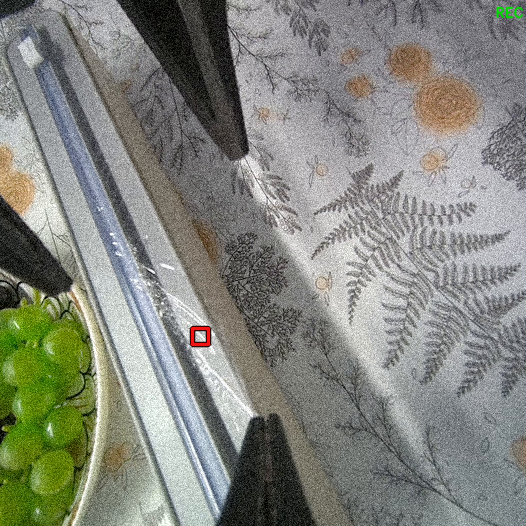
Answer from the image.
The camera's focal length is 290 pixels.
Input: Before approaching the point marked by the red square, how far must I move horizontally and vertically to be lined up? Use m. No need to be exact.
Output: left 0.03 / up 0.00
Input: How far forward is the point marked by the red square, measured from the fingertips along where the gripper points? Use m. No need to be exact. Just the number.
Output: 0.04
